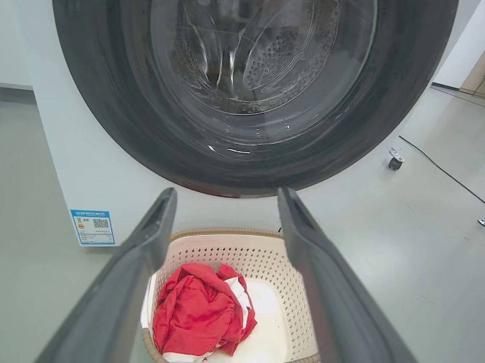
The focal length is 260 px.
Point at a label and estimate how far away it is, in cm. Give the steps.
Location: (92, 223)
Edges: (75, 227), (111, 227)
Apparent span = 111 - 75 = 36 px
Actual span: about 7.0 cm
Distance = focal length * actual span / apparent span = 260 * 7.0 / 36 = 50.6 cm
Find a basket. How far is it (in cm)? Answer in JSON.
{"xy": [249, 249], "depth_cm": 52.8}
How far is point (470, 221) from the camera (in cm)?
106.0
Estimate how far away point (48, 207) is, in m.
0.635
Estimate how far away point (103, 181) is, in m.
0.438
